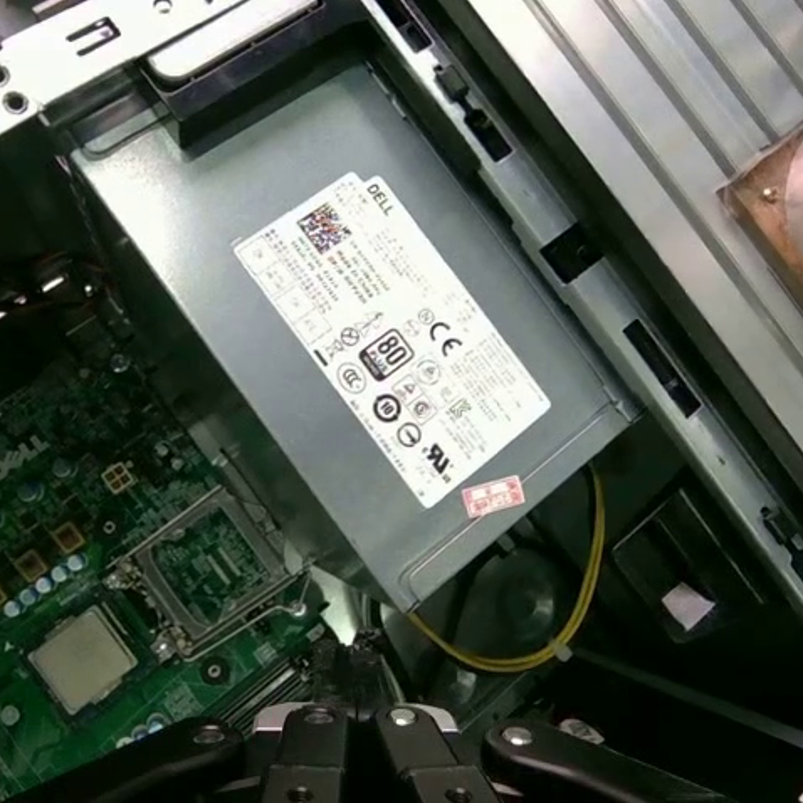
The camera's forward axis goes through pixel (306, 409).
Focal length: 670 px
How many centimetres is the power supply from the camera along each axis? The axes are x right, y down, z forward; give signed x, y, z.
[2.1, -2.2, 16.4]

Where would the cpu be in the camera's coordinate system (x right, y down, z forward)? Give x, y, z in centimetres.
[-9.0, 10.0, 26.6]

